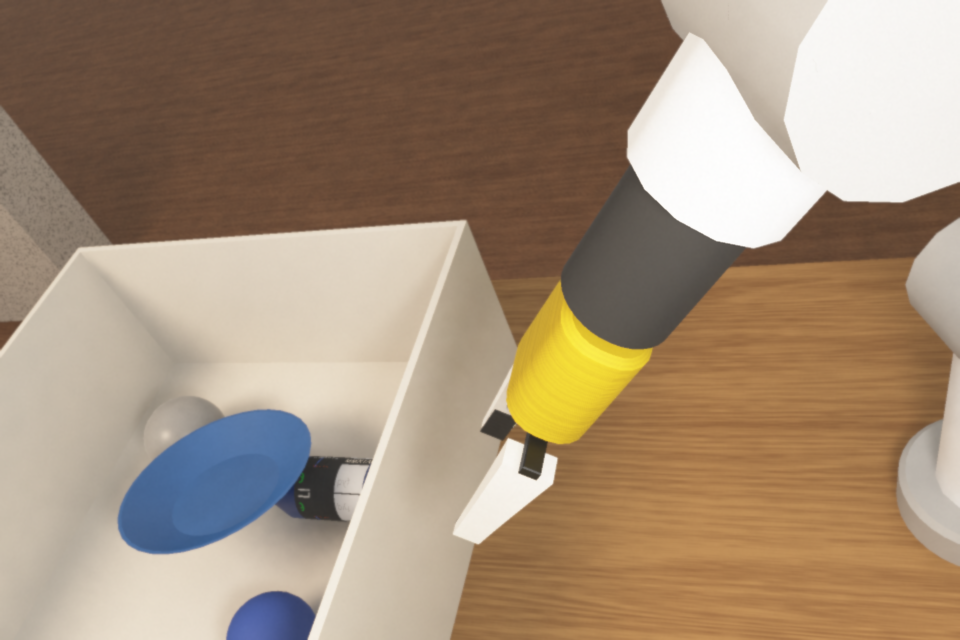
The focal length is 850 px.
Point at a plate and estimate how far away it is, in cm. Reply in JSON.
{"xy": [214, 481], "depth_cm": 70.9}
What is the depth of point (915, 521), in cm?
55.5
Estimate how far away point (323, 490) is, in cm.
67.9
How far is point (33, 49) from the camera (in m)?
4.36
